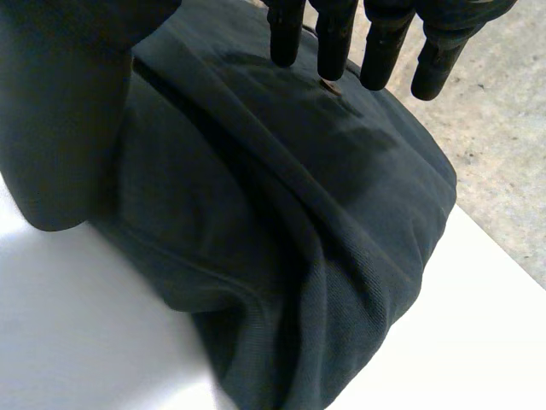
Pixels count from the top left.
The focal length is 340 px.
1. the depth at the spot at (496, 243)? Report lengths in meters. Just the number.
0.590
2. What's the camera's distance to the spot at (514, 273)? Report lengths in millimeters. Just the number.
477
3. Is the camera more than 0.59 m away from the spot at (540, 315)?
No.
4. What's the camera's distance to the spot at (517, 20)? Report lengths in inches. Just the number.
21.2
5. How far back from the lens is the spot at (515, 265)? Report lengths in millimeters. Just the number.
538
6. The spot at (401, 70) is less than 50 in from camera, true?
Yes.
